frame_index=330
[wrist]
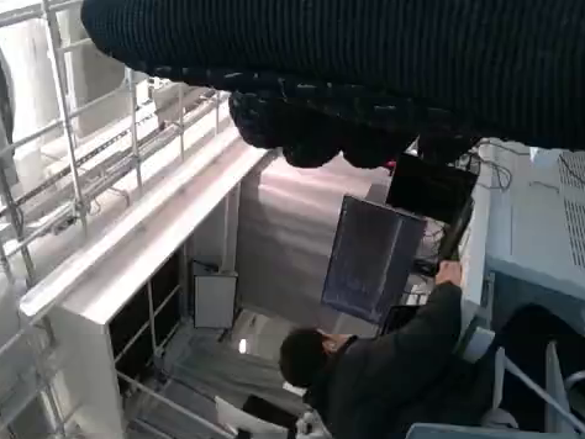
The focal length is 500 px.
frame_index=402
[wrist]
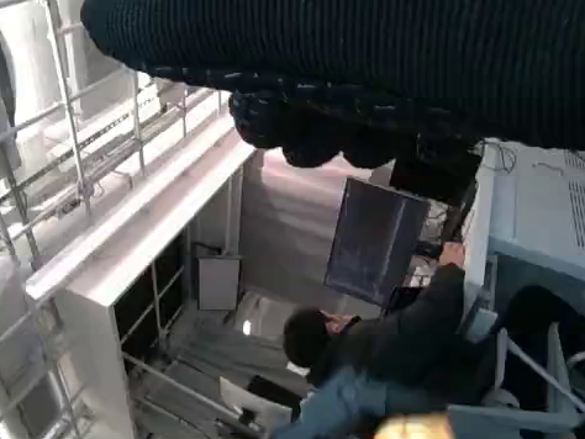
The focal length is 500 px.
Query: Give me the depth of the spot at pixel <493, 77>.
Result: about 6.2 cm
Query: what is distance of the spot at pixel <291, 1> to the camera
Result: about 6.8 cm
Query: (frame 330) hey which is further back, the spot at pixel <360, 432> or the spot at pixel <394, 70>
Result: the spot at pixel <360, 432>
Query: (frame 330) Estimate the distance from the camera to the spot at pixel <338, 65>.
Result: about 6.8 cm
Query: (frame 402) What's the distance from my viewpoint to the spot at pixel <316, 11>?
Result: about 6.7 cm
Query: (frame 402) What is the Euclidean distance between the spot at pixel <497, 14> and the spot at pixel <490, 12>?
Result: about 0.1 cm
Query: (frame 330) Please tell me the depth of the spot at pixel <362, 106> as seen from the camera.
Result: about 7.1 cm
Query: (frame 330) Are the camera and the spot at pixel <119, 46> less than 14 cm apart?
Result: yes
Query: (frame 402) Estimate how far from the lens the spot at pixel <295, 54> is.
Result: about 7.1 cm
